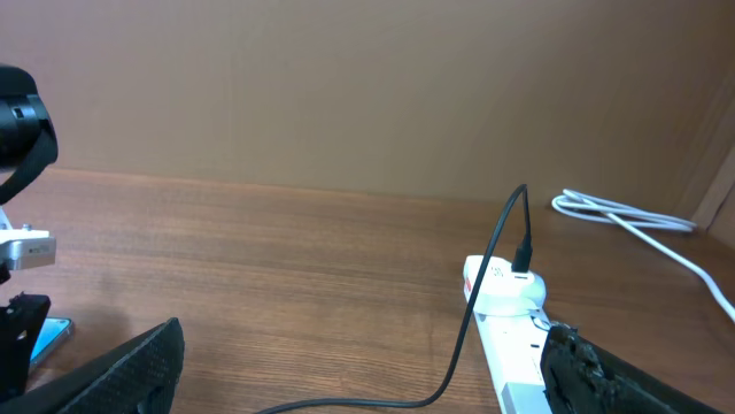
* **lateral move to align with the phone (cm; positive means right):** -26.3
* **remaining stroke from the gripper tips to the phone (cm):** 17.0
